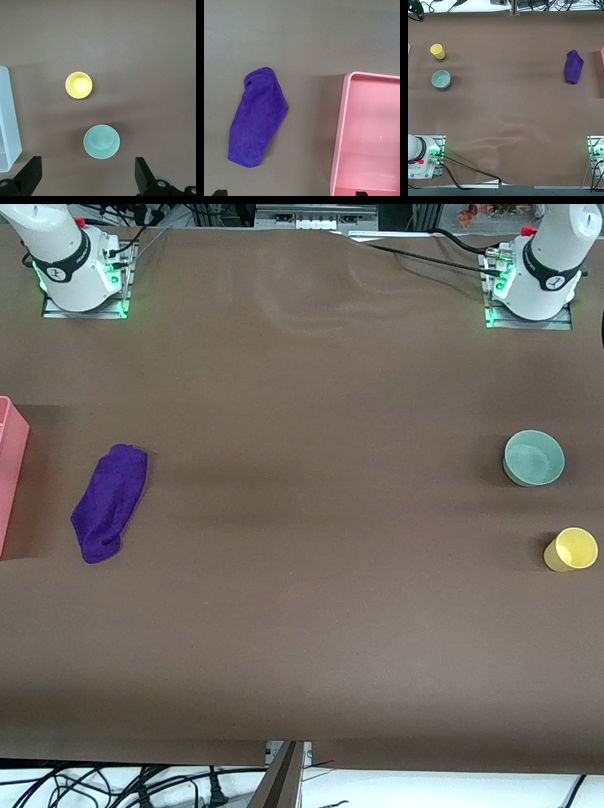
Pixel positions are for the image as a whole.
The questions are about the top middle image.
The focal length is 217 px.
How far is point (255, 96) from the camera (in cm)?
50.4
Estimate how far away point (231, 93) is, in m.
0.516
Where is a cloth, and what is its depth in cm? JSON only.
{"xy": [257, 118], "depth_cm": 51.1}
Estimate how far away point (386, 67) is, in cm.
50.2
